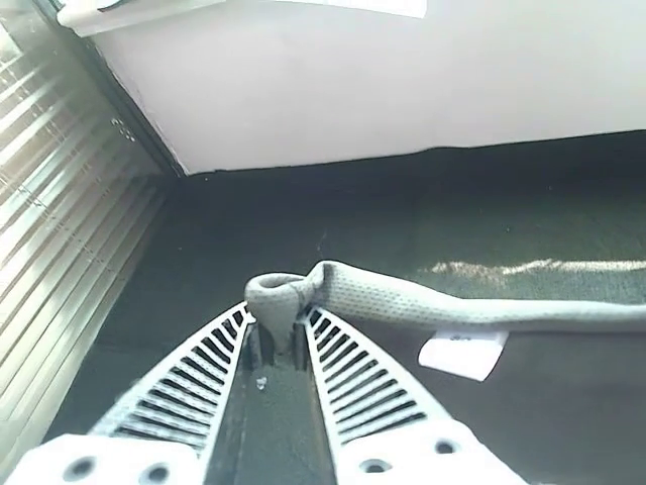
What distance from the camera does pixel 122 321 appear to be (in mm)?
598

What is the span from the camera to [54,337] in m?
0.551

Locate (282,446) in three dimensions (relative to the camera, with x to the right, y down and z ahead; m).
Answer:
(-0.026, 0.188, 0.413)

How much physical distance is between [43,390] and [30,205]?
0.215 metres

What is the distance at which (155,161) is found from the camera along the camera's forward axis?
0.726m

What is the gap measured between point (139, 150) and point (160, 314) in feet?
0.898

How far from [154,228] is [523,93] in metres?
0.545

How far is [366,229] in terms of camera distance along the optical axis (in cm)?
57.5

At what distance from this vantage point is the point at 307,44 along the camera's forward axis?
0.548 meters

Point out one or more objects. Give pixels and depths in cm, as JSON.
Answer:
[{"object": "white wall", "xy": [404, 91], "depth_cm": 57.3}]

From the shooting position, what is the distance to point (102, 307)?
0.613 m

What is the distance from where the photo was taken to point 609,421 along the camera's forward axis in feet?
1.074

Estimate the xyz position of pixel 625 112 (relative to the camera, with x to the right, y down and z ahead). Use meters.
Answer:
(0.364, -0.143, 0.534)

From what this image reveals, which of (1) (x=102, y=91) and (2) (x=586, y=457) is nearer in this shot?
(2) (x=586, y=457)

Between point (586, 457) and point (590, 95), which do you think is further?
point (590, 95)

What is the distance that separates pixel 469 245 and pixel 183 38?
42.5 cm

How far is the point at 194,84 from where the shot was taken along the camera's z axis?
625 millimetres
